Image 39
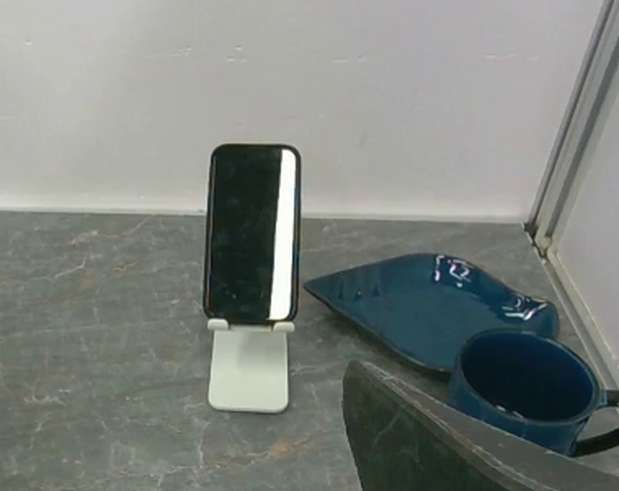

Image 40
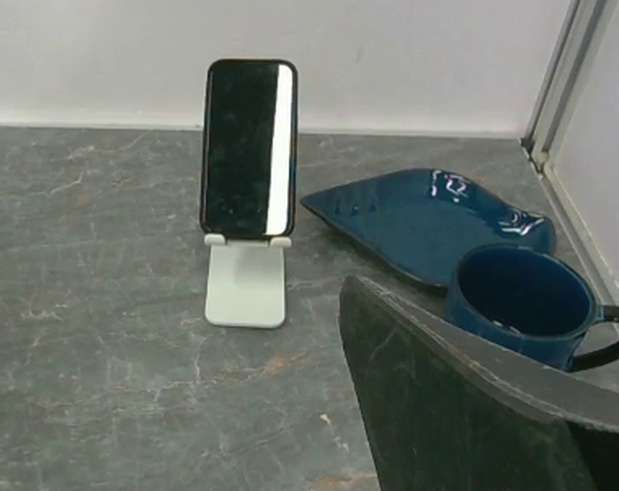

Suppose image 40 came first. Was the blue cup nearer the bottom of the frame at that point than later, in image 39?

No.

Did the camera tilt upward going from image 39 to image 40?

No.

